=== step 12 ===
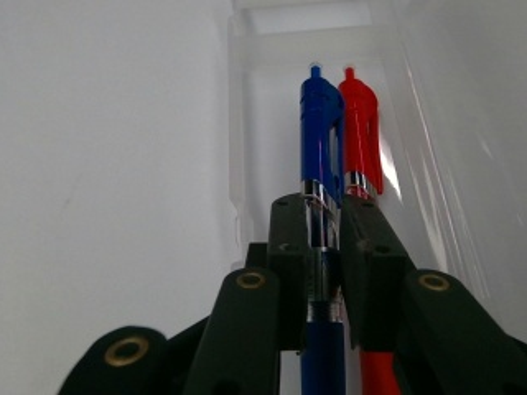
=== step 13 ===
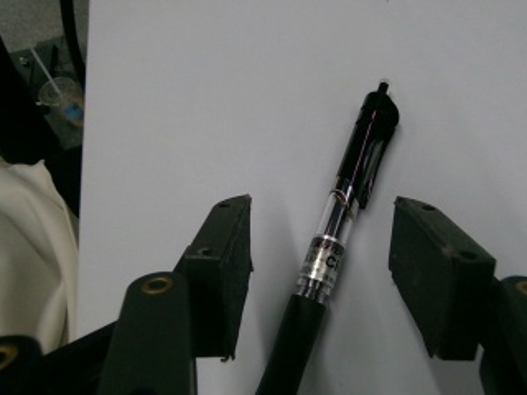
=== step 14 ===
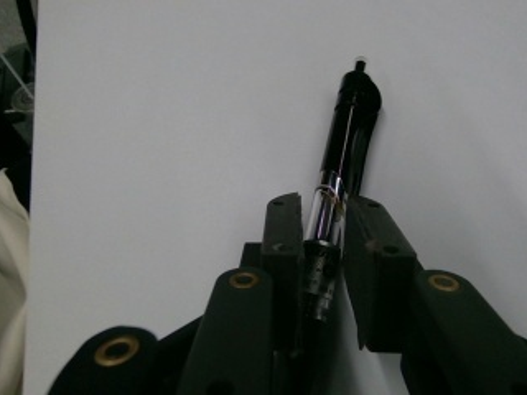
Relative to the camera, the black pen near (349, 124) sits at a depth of 10.2 centimeters.
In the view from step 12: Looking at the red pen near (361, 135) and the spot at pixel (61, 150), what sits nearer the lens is the red pen near (361, 135).
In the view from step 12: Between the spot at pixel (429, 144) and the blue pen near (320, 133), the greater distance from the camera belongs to the spot at pixel (429, 144).
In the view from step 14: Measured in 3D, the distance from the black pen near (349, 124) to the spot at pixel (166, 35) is 11.1 centimeters.
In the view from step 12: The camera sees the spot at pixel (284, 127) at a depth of 15.5 centimeters.
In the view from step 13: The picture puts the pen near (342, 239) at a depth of 12.2 centimeters.
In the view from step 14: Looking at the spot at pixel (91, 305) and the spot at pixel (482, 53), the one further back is the spot at pixel (482, 53).
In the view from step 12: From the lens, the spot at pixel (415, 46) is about 16.6 centimeters away.
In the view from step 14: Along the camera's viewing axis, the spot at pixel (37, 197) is 13.9 centimeters out.
